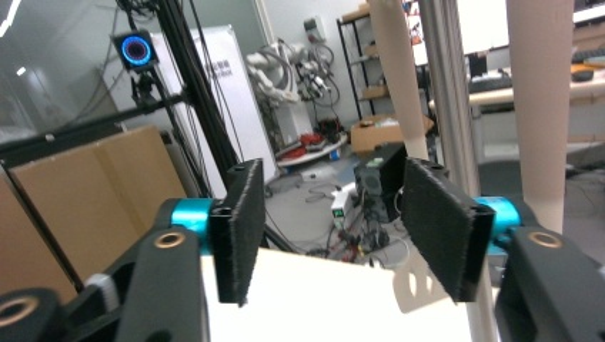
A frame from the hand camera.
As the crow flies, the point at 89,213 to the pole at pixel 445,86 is 1.95 metres.
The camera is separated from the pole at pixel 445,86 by 0.18 metres.
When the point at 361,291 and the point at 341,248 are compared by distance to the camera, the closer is the point at 361,291.
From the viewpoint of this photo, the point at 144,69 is 1.17 metres away.
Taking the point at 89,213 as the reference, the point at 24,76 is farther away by 0.48 metres.
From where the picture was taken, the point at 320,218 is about 2.01 metres away.
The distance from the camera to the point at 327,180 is 2.54 metres.
